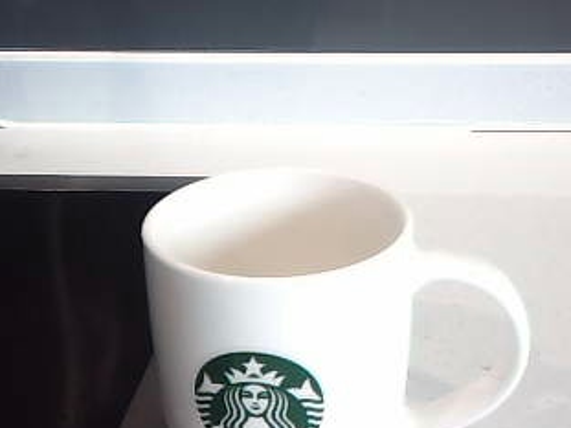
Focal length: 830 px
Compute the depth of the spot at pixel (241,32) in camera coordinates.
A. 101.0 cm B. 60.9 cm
B.
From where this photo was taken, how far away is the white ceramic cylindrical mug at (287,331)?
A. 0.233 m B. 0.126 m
A.
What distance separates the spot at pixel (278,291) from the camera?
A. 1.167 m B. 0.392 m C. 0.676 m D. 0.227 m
D.
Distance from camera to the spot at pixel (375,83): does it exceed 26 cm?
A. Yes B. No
A.
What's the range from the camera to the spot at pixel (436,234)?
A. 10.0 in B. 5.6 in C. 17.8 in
C.
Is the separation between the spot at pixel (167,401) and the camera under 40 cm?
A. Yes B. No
A.
